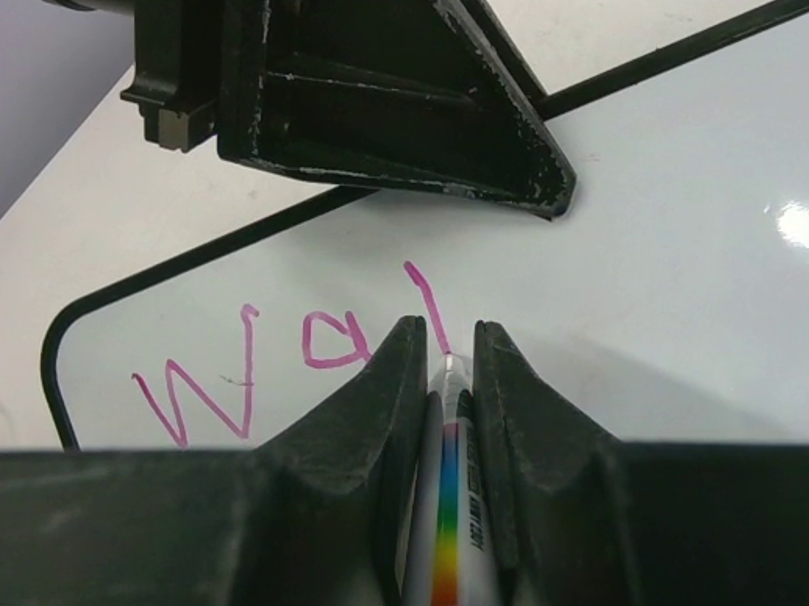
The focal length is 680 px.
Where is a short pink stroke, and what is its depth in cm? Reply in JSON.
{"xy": [350, 330], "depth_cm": 19.4}
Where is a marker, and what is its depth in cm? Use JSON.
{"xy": [452, 589], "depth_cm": 6.8}
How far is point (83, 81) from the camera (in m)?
0.613
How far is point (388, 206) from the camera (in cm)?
18.9
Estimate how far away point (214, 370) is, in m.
0.205
